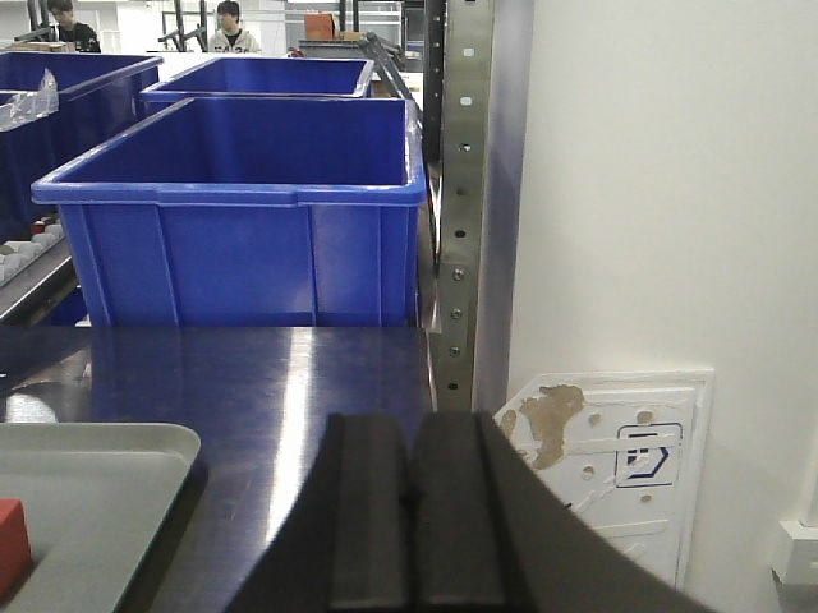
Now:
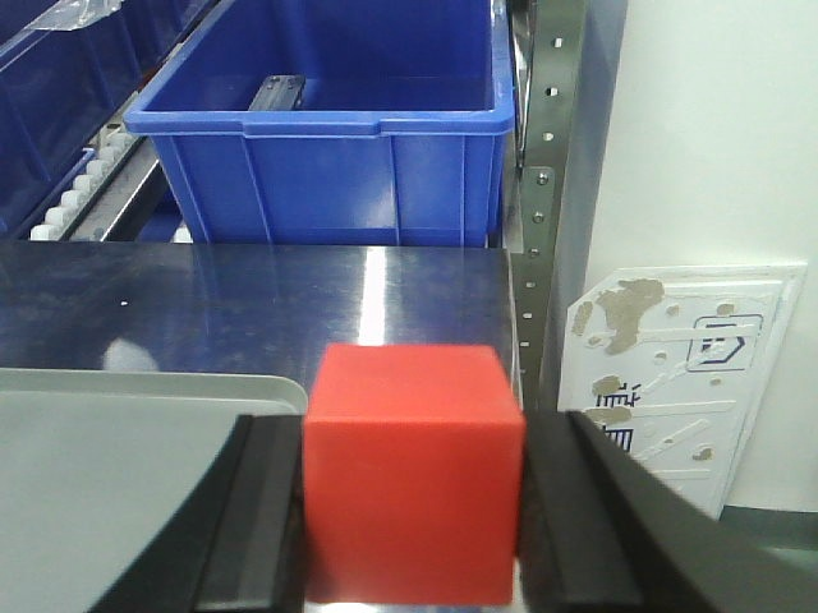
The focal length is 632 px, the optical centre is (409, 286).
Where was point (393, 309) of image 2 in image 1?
[305, 375]
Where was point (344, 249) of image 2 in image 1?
[257, 328]
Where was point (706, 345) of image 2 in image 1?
[631, 457]
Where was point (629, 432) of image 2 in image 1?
hidden
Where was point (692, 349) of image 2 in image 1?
[618, 461]
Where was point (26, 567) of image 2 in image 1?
out of view
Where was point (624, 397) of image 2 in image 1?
hidden
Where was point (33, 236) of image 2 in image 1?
out of view
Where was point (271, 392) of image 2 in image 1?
[160, 444]
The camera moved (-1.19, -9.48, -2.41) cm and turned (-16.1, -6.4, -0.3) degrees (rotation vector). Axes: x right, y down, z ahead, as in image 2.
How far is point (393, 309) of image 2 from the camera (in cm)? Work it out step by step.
In image 1: (305, 375)
Lens distortion: small
With the camera's turn undone = (305, 375) rotated by (16.1, 6.4, 0.3) degrees = (377, 196)
Disparity in y = 196 - 309 = -113 px
Pixels from centre = 196 - 286 = -90 px
Depth = (focal length * move down - pixels from centre * move ahead) / disparity = (632 * (-9.48) - (-90) * (-2.41)) / (-113) = (-5991.36 - 216.9) / (-113) = -6208.26 / (-113) = 54.9 cm
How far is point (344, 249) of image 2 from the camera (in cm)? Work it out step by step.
In image 1: (257, 328)
Lens distortion: small
With the camera's turn undone = (257, 328) rotated by (16.1, 6.4, 0.3) degrees = (328, 148)
Disparity in y = 148 - 249 = -101 px
Pixels from centre = 148 - 286 = -138 px
Depth = (focal length * move down - pixels from centre * move ahead) / disparity = (632 * (-9.48) - (-138) * (-2.41)) / (-101) = (-5991.36 - 332.58) / (-101) = -6323.94 / (-101) = 62.6 cm
